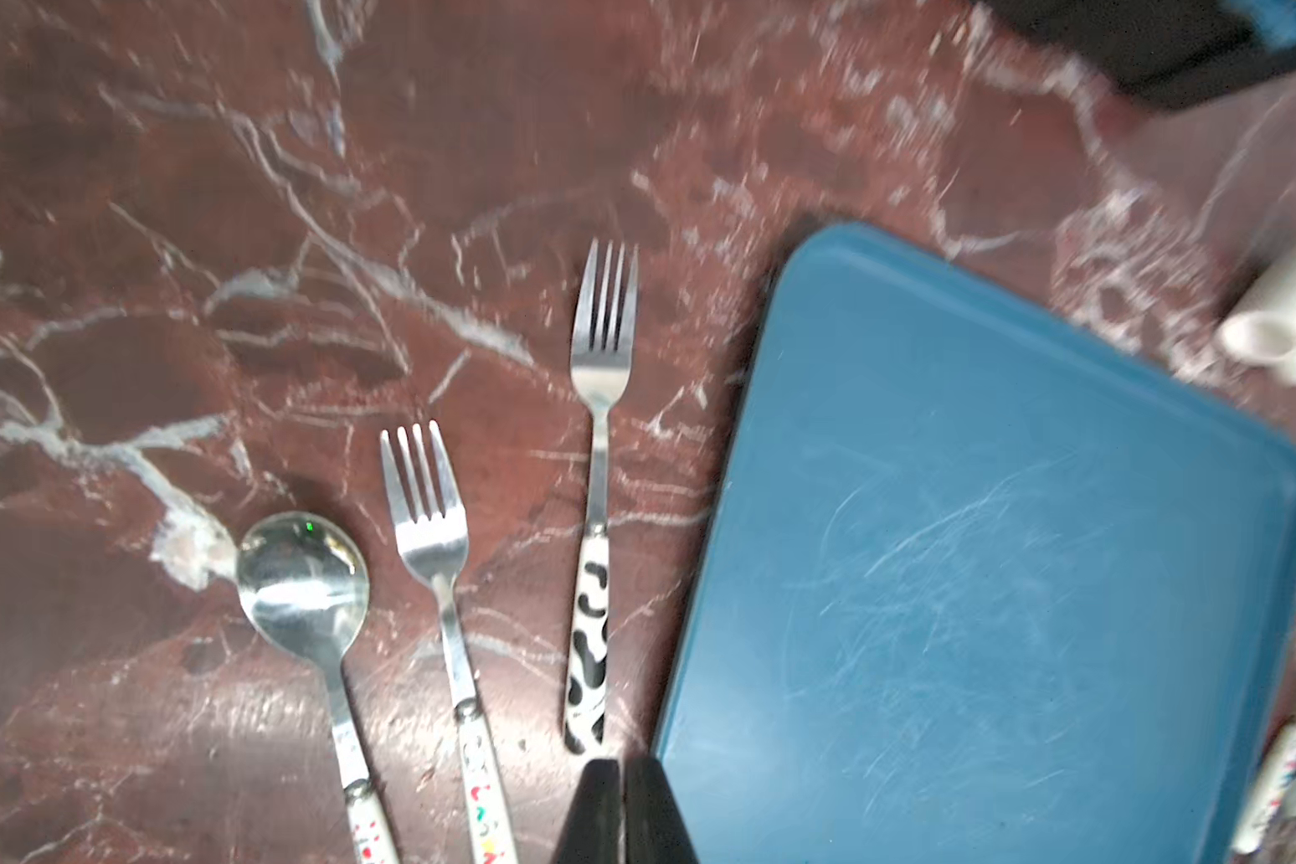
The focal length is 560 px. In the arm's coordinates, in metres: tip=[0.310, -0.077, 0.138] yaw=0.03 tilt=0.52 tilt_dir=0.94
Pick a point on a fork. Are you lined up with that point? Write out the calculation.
Fork: pixel (607, 305)
Where the gripper would land: (513, 584)
Offset right in the image ≈ 0.036 m
Offset up in the image ≈ 0.097 m
Image right, in the arm's axes = (cos(yaw), sin(yaw)) = (cos(0.03), sin(0.03)) = (1.000, 0.030)
Image up, in the arm's axes = (-sin(yaw), cos(yaw)) = (-0.030, 1.000)
Move = offset right × image right + offset up × image up = 0.036 × (1.000, 0.030) + 0.097 × (-0.030, 1.000) = (0.033, 0.098) m
Target = tip + move = (0.310, -0.077) + (0.033, 0.098) = (0.343, 0.021) m
Distance to move = √(0.033² + 0.098²) = 0.103 m
Lined up (within 0.02 m)? 0.103 ≥ 0.02, so no
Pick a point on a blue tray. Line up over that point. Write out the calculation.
Blue tray: pixel (975, 681)
Where the gripper would land: (513, 584)
Offset right in the image ≈ 0.216 m
Offset up in the image ≈ -0.062 m
Image right, in the arm's axes = (cos(yaw), sin(yaw)) = (cos(0.03), sin(0.03)) = (1.000, 0.030)
Image up, in the arm's axes = (-sin(yaw), cos(yaw)) = (-0.030, 1.000)
Move = offset right × image right + offset up × image up = 0.216 × (1.000, 0.030) + (-0.062) × (-0.030, 1.000) = (0.218, -0.056) m
Target = tip + move = (0.310, -0.077) + (0.218, -0.056) = (0.528, -0.133) m
Distance to move = √(0.218² + (-0.056)²) = 0.225 m
Lined up before moving (within 0.02 m)? 0.225 ≥ 0.02, so no
